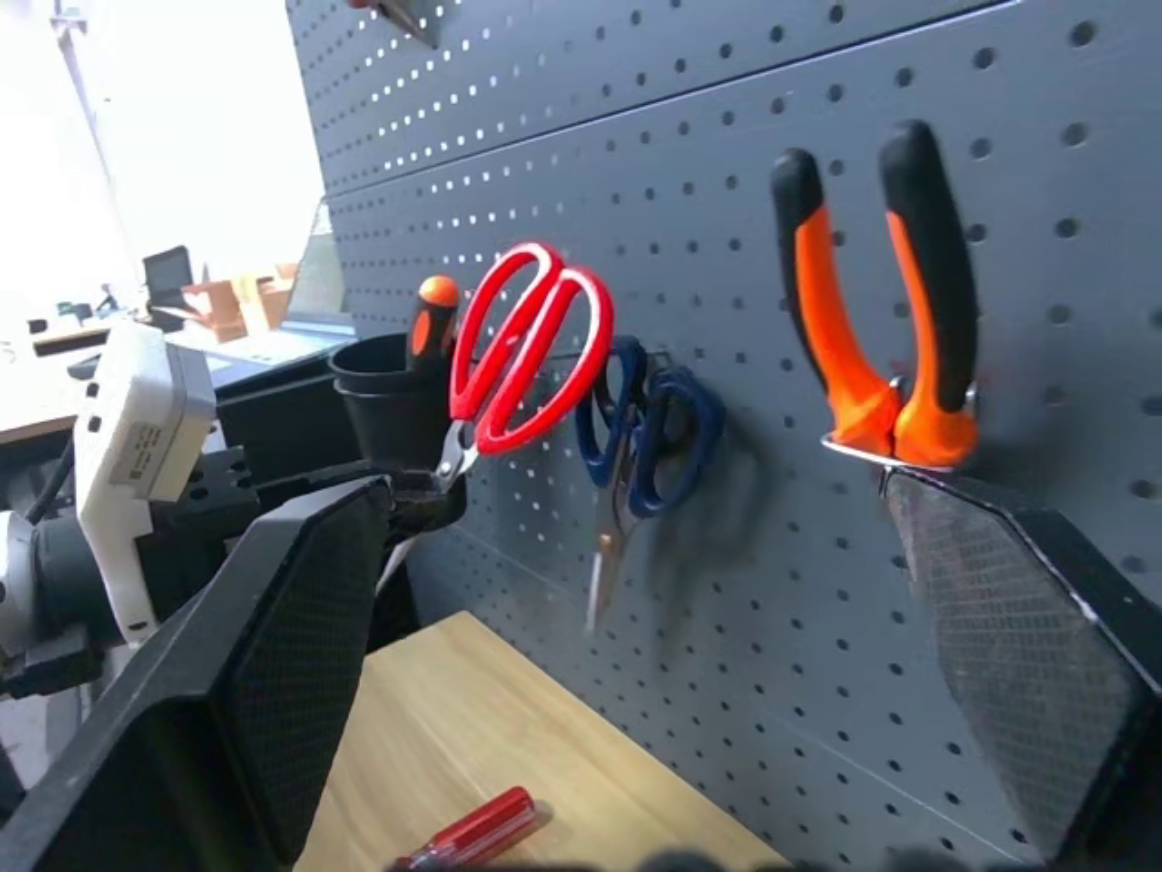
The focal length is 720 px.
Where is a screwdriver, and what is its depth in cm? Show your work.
Location: (433, 326)
Opposite edges: (426, 368), (440, 275)
Apparent span = sqrt((440 - 426)^2 + (368 - 275)^2) = 94 px
True span ≈ 5.3 cm
Depth = focal length * true span / apparent span = 720 * 5.3 / 94 = 40.6 cm
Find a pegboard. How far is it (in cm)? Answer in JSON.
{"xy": [759, 653], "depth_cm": 34.5}
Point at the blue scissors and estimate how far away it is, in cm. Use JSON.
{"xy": [623, 464], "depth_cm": 35.2}
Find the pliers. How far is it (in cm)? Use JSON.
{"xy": [930, 431], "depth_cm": 21.0}
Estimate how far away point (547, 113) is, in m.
0.361
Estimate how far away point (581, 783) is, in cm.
45.3
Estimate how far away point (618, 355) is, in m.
0.349
